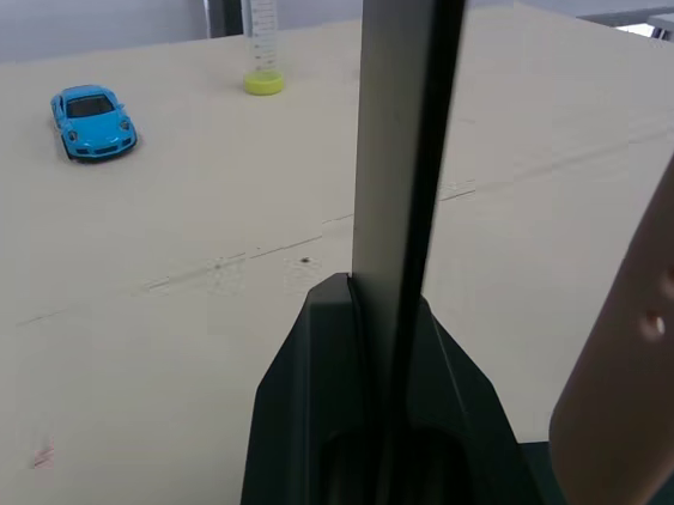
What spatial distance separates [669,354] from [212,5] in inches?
30.59

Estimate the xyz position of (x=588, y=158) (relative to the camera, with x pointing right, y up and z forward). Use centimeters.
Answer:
(17.1, 6.4, 32.3)

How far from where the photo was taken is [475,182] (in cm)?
29.5

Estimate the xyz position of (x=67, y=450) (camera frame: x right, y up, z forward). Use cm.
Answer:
(-8.8, -6.5, 15.2)

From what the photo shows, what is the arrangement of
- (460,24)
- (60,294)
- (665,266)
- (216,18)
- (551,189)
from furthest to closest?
(216,18) → (551,189) → (60,294) → (665,266) → (460,24)

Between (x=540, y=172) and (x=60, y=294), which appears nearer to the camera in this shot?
(x=60, y=294)

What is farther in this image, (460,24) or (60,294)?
(60,294)

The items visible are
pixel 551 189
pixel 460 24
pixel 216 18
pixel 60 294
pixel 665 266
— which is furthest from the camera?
pixel 216 18

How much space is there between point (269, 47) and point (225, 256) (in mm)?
246

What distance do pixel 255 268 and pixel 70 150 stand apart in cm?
16.9

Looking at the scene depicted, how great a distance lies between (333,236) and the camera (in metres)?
0.246

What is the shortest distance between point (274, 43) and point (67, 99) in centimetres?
17.5

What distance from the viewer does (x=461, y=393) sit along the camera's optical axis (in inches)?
2.69

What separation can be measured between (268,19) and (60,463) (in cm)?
36.2

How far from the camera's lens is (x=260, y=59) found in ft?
1.311

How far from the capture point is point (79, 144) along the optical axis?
29.6cm

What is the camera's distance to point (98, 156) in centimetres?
30.1

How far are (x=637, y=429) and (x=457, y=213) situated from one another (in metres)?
0.203

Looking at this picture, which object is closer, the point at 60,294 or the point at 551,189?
the point at 60,294

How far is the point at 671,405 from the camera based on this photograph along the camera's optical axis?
0.066 metres

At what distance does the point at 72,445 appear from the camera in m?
0.154

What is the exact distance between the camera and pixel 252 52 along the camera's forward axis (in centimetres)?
39.8

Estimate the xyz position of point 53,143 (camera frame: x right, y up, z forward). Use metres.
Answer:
(-0.205, 0.079, 0.329)
